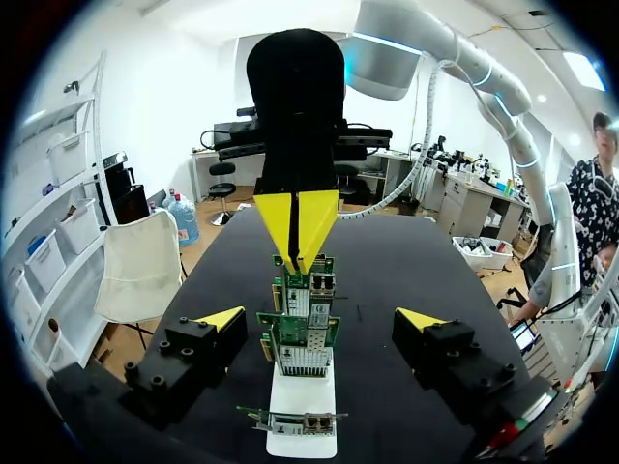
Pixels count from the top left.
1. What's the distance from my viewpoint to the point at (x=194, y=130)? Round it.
2.2 m
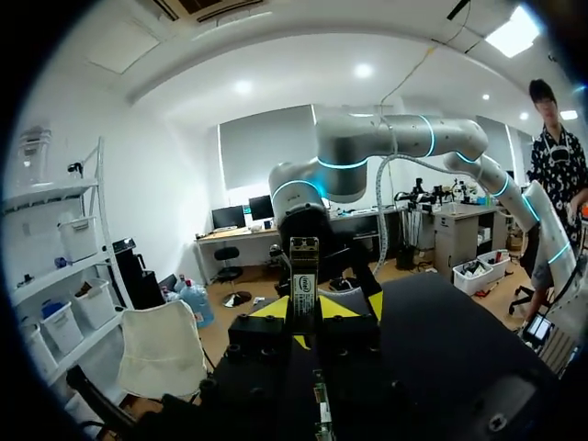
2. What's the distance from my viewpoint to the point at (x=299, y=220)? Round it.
0.3 m
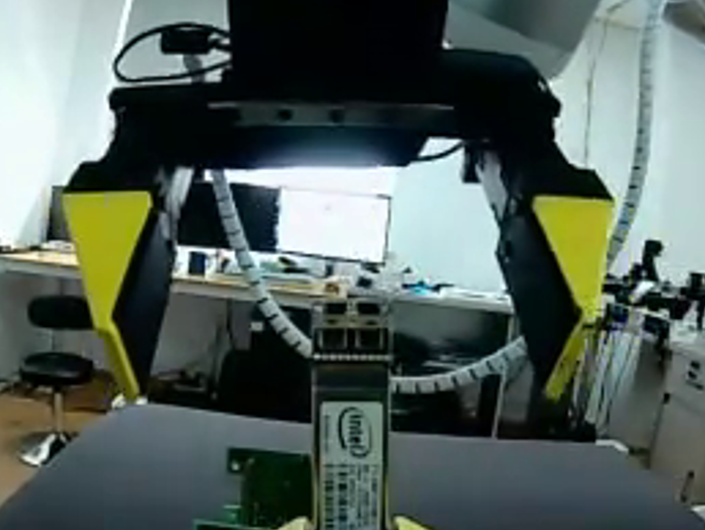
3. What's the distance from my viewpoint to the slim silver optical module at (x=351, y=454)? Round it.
0.1 m
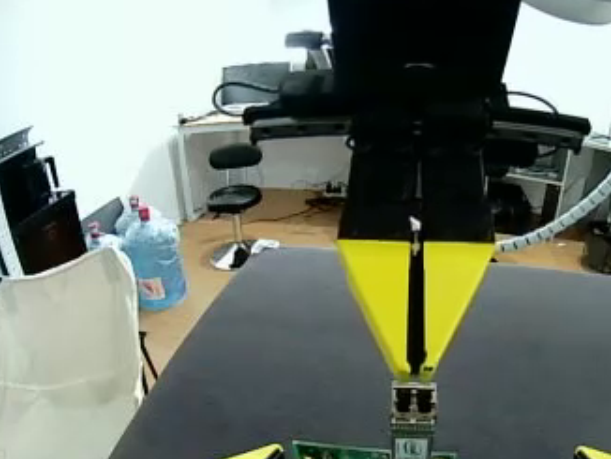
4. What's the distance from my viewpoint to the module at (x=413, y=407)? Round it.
0.1 m
